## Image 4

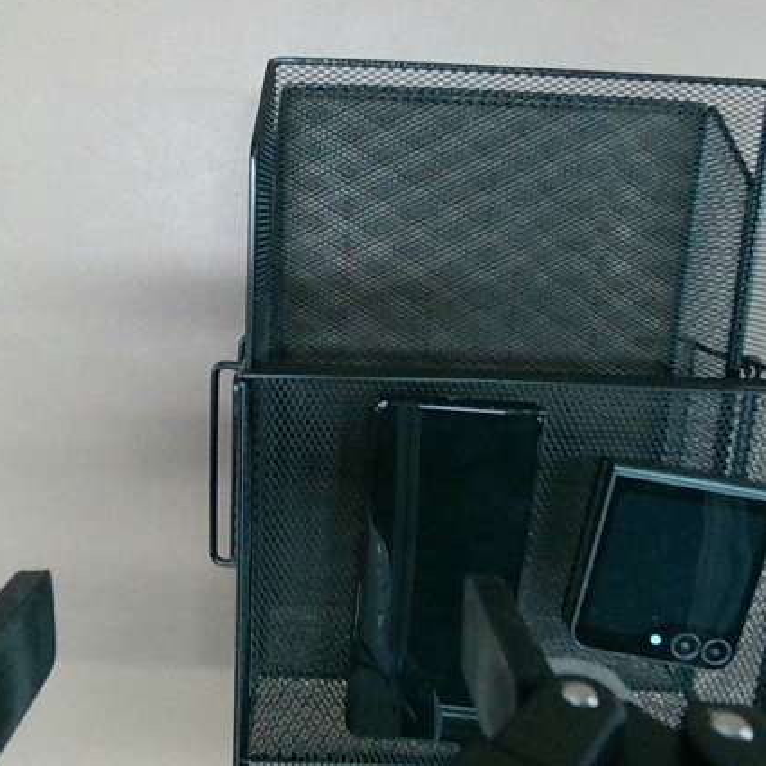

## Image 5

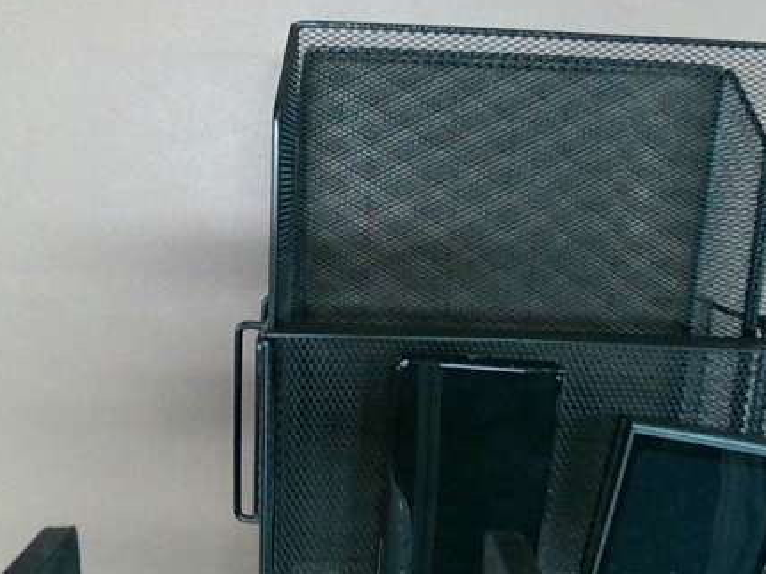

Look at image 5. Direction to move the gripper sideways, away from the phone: left.
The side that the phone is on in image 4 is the right.
